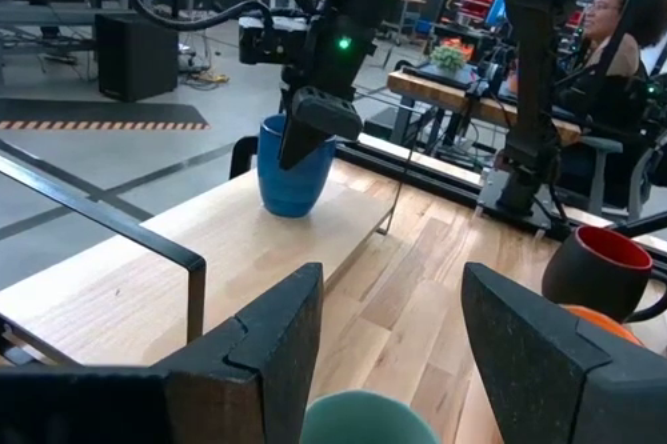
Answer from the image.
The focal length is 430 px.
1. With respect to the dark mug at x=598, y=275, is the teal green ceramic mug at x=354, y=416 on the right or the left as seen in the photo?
Left
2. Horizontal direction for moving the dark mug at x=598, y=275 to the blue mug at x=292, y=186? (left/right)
Left
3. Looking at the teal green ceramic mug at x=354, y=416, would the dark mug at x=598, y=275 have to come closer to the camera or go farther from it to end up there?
Closer
